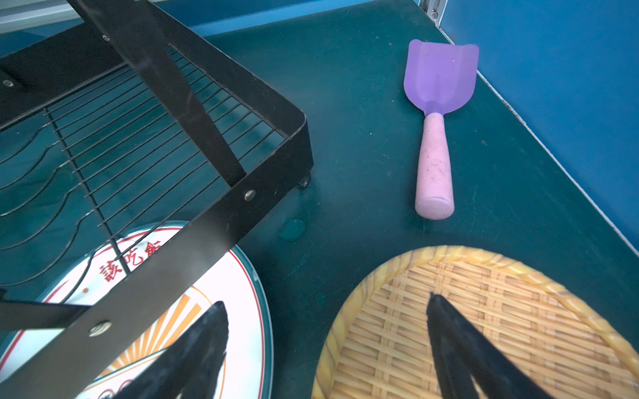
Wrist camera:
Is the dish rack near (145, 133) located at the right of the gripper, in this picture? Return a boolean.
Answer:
False
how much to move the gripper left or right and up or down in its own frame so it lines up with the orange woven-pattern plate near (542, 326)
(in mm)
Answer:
Right 132 mm, down 44 mm
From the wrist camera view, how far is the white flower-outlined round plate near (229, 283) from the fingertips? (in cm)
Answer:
9.0 cm
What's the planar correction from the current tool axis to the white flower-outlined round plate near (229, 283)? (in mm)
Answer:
Left 63 mm, down 42 mm
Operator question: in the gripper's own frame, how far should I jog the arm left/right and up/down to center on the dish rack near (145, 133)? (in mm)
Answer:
Left 185 mm, up 23 mm
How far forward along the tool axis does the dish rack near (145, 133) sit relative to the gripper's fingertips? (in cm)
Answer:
17.6 cm
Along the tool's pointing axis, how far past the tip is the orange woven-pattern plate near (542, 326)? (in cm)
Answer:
2.0 cm
